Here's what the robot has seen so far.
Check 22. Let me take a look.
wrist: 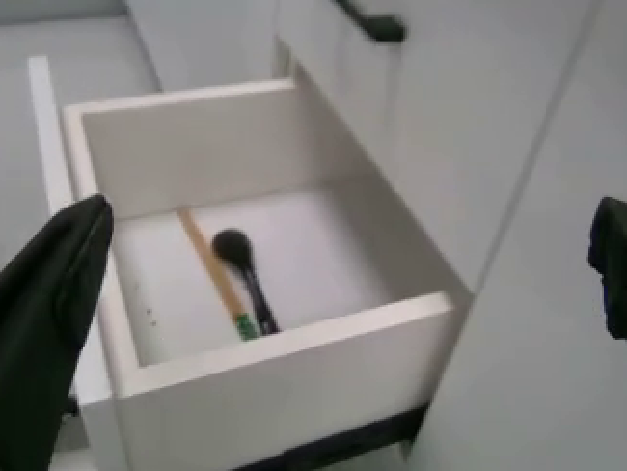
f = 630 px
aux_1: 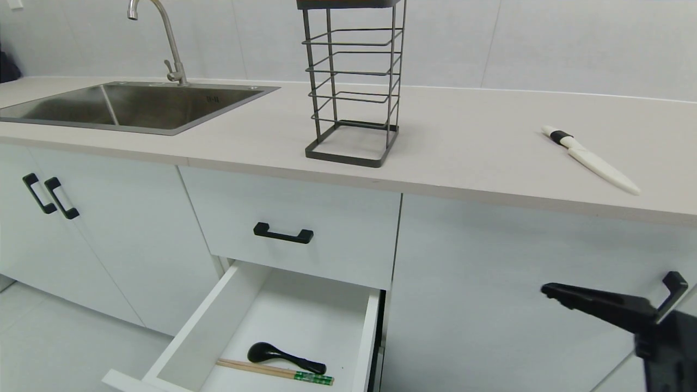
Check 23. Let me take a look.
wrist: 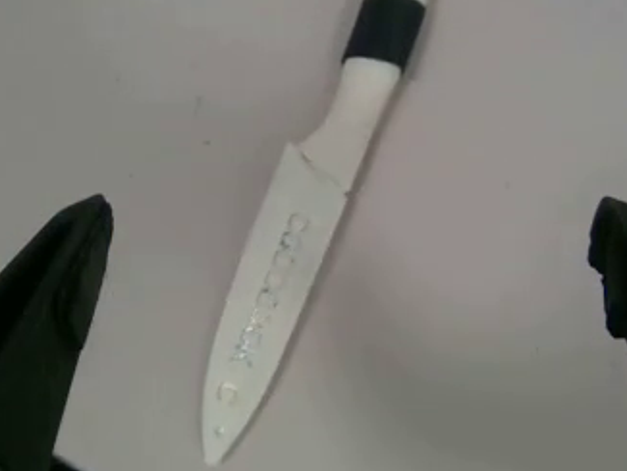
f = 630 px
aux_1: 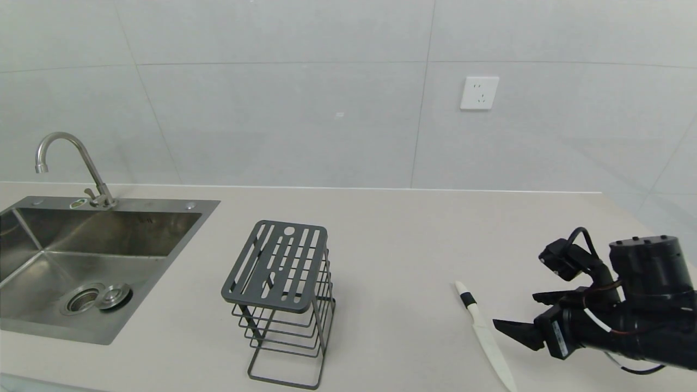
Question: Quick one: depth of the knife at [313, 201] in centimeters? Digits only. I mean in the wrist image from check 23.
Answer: 21.9

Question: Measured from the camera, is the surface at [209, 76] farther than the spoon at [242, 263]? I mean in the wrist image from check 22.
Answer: yes

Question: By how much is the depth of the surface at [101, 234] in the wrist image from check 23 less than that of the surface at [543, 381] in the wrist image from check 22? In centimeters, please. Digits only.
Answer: 23.5

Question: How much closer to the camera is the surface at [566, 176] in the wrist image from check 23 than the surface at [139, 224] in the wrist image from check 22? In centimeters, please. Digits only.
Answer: 46.6

